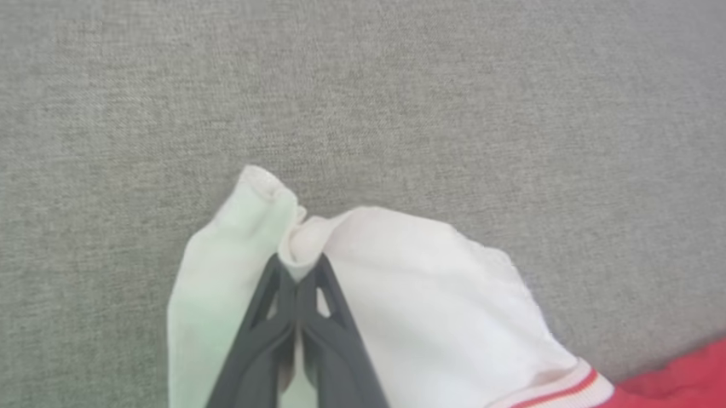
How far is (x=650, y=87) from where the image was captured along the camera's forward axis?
0.784 feet

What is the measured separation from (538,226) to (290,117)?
0.379 ft

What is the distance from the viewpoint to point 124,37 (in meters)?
0.16

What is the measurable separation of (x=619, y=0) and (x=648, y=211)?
5.07 inches

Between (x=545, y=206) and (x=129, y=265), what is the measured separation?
17.1 centimetres

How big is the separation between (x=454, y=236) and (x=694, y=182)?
0.15 m

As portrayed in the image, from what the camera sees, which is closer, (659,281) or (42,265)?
(42,265)

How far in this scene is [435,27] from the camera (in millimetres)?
205

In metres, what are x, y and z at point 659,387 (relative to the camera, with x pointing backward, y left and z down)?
(-0.189, -0.132, 0.081)

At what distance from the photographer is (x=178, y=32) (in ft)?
0.54

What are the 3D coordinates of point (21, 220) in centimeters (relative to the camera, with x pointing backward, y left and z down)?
(-12.6, 11.3, 0.5)

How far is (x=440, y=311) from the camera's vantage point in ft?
0.52

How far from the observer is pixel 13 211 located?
0.13 metres

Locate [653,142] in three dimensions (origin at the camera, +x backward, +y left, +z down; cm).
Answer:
(-22.6, -14.7, -3.1)

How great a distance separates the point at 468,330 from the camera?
16.2 centimetres

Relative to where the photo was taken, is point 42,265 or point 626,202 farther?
point 626,202

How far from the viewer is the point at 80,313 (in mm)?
124

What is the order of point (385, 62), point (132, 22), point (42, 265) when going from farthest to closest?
point (385, 62), point (132, 22), point (42, 265)

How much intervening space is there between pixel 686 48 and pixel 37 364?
0.35m

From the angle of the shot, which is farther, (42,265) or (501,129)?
(501,129)

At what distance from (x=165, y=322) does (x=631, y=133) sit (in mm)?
232

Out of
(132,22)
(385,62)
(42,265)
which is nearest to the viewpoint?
(42,265)

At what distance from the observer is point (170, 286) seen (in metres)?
0.14
